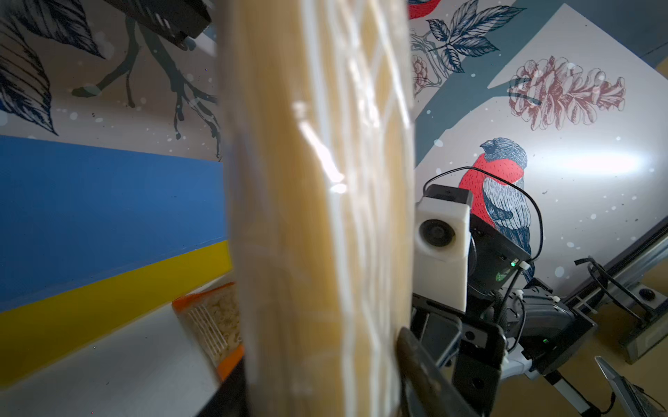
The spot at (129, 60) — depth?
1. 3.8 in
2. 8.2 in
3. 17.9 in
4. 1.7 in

3

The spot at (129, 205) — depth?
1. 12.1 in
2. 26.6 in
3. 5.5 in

1

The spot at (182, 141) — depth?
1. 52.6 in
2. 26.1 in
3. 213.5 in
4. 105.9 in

2

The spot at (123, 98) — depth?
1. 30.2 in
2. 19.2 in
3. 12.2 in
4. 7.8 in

2

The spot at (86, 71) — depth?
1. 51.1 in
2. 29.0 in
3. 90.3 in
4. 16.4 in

4

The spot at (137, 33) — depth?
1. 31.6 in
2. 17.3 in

2

